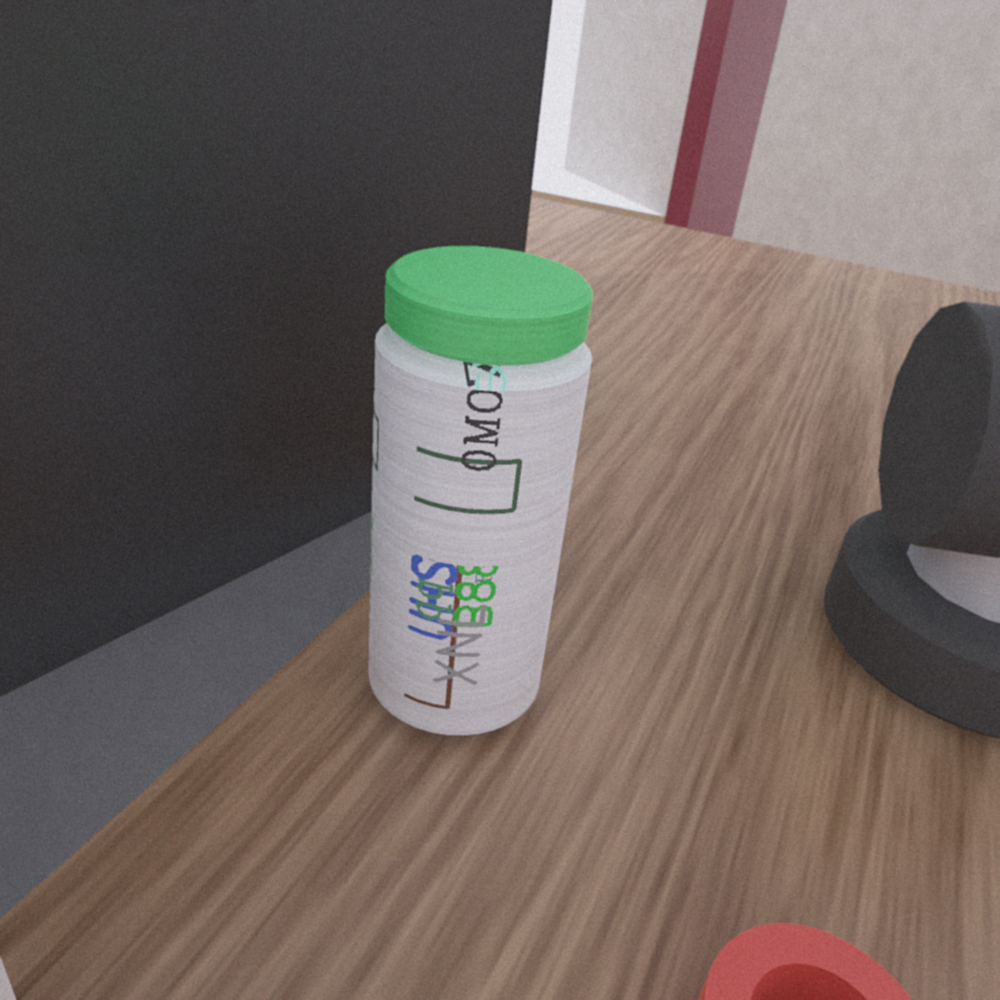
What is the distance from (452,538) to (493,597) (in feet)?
0.08

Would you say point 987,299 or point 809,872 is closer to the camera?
point 809,872

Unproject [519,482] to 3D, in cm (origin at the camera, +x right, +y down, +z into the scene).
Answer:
(0.5, -0.5, 23.0)

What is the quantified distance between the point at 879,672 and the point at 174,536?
264 mm

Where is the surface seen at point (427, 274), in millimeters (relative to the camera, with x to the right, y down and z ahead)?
(-19, -58, 223)

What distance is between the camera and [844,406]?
551 mm

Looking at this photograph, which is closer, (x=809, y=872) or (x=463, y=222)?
(x=809, y=872)

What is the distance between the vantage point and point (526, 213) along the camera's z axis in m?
0.40

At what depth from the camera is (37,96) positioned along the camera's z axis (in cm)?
21.8

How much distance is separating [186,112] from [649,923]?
264mm

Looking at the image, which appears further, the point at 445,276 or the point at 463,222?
the point at 463,222

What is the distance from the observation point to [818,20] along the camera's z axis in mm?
3482

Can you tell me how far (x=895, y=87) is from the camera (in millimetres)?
3217

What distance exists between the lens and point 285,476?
13.46 inches

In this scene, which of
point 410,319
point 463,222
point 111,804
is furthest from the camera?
point 463,222

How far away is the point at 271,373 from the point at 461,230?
10.8cm

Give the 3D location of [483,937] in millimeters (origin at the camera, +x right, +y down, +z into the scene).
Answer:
(-4, 115, 227)

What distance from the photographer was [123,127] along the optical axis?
238 millimetres

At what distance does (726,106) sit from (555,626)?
114.2cm

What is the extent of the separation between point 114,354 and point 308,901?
0.17 metres

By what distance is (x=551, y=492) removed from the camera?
0.24m

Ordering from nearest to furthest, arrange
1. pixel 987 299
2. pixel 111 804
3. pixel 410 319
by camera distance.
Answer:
pixel 410 319 → pixel 111 804 → pixel 987 299

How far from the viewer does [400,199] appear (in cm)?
33.1
